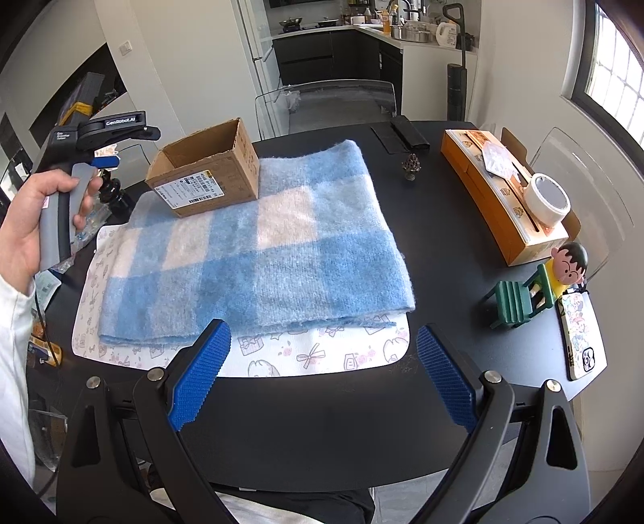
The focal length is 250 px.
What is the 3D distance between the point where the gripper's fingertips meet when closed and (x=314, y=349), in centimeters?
25.3

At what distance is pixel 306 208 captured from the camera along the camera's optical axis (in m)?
0.455

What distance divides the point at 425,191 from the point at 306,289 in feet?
1.092

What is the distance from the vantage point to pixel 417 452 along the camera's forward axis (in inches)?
10.60

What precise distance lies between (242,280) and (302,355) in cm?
15.5

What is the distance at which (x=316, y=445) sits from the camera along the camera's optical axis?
11.49 inches

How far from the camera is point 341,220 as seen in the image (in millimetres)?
431

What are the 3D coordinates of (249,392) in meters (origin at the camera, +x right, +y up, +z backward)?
(-0.111, -0.205, -0.336)

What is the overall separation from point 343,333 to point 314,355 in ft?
0.185

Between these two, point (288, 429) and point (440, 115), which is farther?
point (440, 115)

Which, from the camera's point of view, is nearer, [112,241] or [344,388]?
[344,388]

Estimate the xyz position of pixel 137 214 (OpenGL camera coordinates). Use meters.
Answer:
(-0.486, 0.124, -0.514)

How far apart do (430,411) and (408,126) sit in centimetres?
66.9

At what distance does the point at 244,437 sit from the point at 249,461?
4.3cm

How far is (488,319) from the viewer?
13.67 inches

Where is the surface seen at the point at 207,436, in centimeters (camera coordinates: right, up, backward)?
(-18.6, -28.9, -29.9)

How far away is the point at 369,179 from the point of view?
473mm

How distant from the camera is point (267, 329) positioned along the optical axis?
1.210 ft

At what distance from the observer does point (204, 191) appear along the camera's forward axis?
1.440 feet

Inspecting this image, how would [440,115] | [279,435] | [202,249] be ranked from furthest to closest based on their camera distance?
[440,115] → [202,249] → [279,435]

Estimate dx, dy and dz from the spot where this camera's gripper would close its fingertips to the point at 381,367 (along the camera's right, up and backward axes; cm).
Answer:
(9.0, -12.3, -21.1)

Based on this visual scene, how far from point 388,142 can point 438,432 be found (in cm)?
64.0

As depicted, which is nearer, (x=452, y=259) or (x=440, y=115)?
(x=452, y=259)

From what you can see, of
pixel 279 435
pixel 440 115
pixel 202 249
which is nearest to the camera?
pixel 279 435

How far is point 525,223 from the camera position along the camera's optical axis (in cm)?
34.3

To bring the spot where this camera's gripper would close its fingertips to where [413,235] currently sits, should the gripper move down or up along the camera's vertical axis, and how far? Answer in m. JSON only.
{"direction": "up", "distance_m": 0.086}

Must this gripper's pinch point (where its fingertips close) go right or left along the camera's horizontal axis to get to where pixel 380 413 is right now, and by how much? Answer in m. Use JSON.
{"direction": "right", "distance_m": 0.088}
